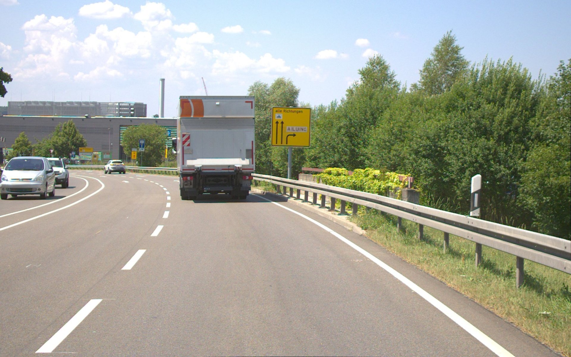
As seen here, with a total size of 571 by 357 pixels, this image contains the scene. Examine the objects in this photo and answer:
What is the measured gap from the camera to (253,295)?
11.1 meters

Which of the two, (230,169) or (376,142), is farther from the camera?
(376,142)

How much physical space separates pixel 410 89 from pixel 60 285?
56160mm

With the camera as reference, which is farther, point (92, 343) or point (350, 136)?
point (350, 136)

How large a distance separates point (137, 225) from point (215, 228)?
1921 millimetres

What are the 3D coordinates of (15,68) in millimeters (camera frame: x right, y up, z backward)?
(-14744, 5821, -56077)

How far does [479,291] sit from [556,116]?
30.3 m

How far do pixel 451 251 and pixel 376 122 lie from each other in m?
49.5

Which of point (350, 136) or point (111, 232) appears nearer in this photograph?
point (111, 232)

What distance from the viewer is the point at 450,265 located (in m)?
13.6

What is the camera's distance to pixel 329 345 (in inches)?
325

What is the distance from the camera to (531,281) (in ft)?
37.3

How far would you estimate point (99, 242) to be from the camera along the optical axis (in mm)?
18067

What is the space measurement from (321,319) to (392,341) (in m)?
1.27

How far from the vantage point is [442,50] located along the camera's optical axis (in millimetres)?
61814

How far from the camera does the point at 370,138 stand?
64325mm

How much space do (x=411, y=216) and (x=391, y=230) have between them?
1188 millimetres

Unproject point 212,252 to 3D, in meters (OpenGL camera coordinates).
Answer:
(-1.11, -1.21, -16.03)

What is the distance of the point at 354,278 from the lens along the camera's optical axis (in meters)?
12.7

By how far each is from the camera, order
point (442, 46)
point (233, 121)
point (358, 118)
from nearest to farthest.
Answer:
point (233, 121)
point (442, 46)
point (358, 118)

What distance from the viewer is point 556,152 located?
38212mm

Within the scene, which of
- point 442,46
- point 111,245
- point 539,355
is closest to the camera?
point 539,355

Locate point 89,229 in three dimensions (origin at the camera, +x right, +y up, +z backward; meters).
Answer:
(-3.96, -1.11, -20.74)
